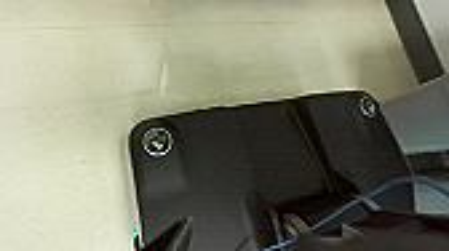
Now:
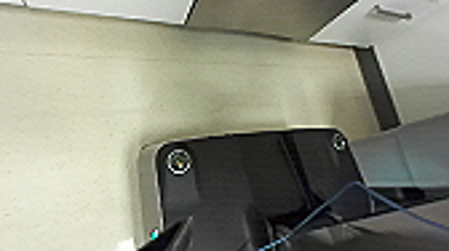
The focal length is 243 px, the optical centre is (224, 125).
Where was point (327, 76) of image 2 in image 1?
[352, 30]
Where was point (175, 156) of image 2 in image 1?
[151, 135]
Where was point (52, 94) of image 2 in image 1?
[28, 76]
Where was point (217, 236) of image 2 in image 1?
[211, 230]
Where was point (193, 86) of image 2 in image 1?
[189, 54]
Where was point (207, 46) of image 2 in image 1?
[202, 6]
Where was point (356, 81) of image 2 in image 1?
[388, 33]
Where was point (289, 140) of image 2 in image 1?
[303, 108]
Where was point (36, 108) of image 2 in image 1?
[12, 92]
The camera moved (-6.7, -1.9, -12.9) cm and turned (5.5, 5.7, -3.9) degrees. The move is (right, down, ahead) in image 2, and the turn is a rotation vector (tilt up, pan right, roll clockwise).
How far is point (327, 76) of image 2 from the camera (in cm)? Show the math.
Same point in image 1: (352, 30)
Lens distortion: small
Without the rotation = (352, 30) rotated by (-5.5, -5.7, 3.9) degrees = (324, 67)
Parallax in y = 67 - 76 = -9 px, too small to triangulate
Depth by eye: about 132.7 cm
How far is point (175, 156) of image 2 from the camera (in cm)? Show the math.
Same point in image 1: (151, 135)
Lens distortion: small
Without the rotation = (151, 135) rotated by (-5.5, -5.7, 3.9) degrees = (122, 153)
Parallax in x = 122 - 175 = -53 px
Pixels from centre = 122 - 224 = -102 px
Depth = (focal length * move right - pixels from centre * move ahead) / parallax = (243 * (-6.7) - (-102) * (-12.9)) / (-53) = (-1628.1 - 1315.8) / (-53) = -2943.9 / (-53) = 55.5 cm
